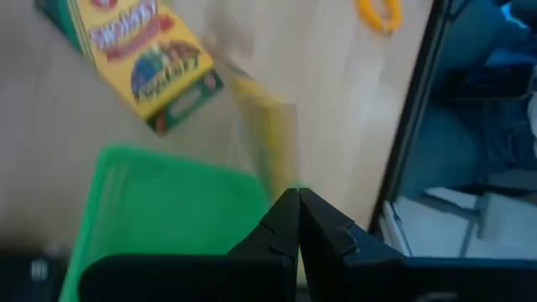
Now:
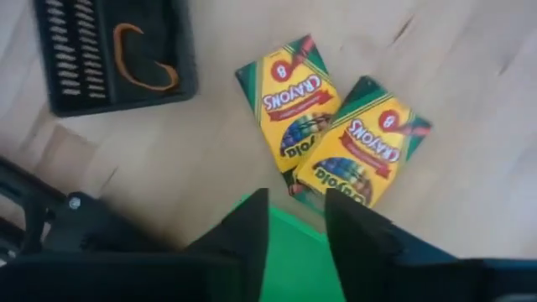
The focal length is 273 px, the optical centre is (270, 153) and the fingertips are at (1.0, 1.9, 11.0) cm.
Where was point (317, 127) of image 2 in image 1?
[168, 58]
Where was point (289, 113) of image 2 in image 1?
[131, 48]
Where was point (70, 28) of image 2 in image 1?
out of view
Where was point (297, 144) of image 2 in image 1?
[151, 82]
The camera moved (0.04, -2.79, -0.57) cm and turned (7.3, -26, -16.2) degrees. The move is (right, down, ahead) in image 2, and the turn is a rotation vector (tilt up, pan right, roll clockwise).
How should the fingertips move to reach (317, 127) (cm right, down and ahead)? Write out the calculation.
In image 1: (168, 58)
Lens distortion: small
With the camera's turn undone = (168, 58) rotated by (-7.3, 26, 16.2) degrees = (319, 93)
Shift in y = 93 - 127 = -34 px
Pixels from centre = 93 - 153 = -60 px
Depth = (focal length * move down - pixels from centre * move ahead) / shift = (273 * (-2.79) - (-60) * (-0.57)) / (-34) = (-761.67 - 34.2) / (-34) = -795.87 / (-34) = 23.4 cm
Right of the camera = (x - centre x) * depth / focal length = (317 - 270) * 23.4 / 273 = 4.0 cm
Down from the camera = (y - centre y) * depth / focal length = (127 - 153) * 23.4 / 273 = -2.2 cm
Offset = (right, down, depth) - fingertips = (4.0, -2.2, 23.4) - (1.0, 1.9, 11.0) = (3.0, -4.1, 12.4) cm
Would closing now pinch that exact spot? no
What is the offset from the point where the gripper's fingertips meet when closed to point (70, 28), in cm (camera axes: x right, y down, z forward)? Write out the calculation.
In image 1: out of view, so can't triangulate
Depth by eye: about 22.1 cm
Right of the camera: about -16.5 cm
Down from the camera: about -10.3 cm
Offset = (right, down, depth) - fingertips = (-16.5, -10.3, 22.1) - (1.0, 1.9, 11.0) = (-17.5, -12.2, 11.1) cm
Would closing now pinch that exact spot? no
